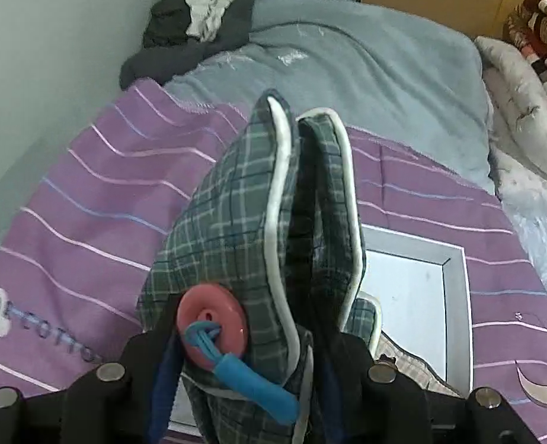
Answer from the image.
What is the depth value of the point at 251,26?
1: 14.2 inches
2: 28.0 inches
2
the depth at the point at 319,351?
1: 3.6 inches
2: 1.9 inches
1
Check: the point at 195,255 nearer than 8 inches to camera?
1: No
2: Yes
2
